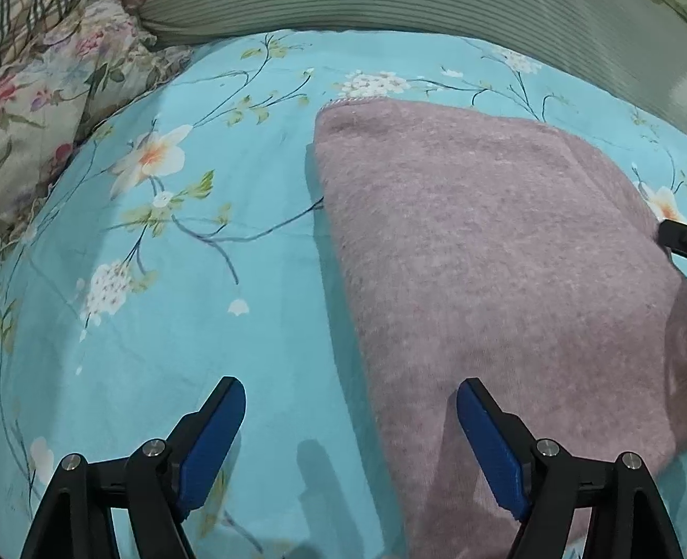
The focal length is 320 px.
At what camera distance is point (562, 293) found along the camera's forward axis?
0.128 m

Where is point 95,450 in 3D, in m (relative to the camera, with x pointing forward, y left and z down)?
(0.127, 0.144, 0.096)

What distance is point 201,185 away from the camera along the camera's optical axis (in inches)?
9.42

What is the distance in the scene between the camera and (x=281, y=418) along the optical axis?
0.145 meters

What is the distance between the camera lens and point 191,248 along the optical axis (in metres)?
0.204

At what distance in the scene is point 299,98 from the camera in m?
0.290

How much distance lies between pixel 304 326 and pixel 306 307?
0.037 feet

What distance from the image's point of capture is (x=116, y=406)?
14.3cm

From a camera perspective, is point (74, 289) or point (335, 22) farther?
point (335, 22)

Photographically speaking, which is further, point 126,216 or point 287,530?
point 126,216

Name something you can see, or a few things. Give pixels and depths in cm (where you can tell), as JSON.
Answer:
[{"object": "pink knit garment", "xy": [488, 277], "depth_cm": 13.2}, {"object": "turquoise floral sheet", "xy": [199, 309], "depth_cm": 17.9}, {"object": "floral cushion", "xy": [37, 114]}]

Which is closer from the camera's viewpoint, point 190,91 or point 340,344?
point 340,344

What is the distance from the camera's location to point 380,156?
0.189 metres

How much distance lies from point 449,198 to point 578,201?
9.9 cm

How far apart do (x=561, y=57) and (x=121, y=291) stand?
0.632 metres

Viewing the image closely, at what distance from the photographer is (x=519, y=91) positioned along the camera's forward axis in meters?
0.306

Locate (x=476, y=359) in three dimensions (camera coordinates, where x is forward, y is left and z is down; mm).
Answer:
(115, -51, 30)

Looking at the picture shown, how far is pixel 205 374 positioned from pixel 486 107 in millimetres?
351
